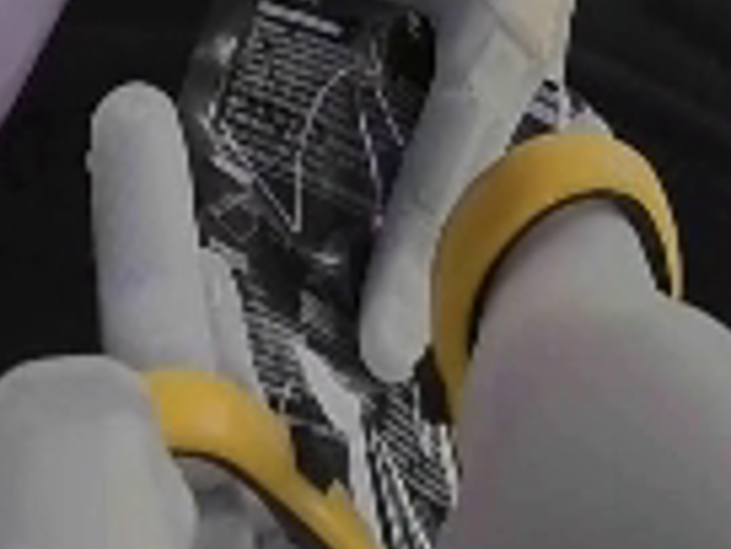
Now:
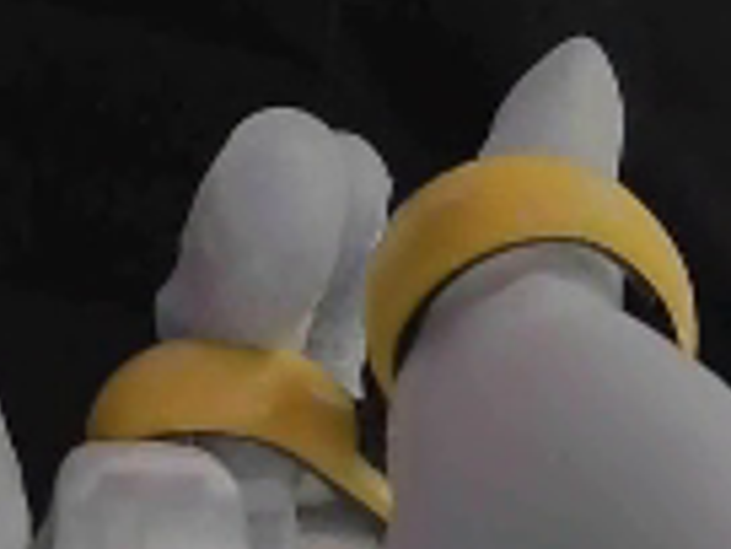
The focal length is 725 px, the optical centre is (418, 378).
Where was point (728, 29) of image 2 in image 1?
out of view
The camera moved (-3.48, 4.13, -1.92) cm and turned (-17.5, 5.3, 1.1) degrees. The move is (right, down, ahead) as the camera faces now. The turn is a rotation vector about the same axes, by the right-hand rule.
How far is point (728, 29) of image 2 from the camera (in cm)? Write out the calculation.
In image 1: out of view, so can't triangulate
Estimated depth ≈ 93.0 cm
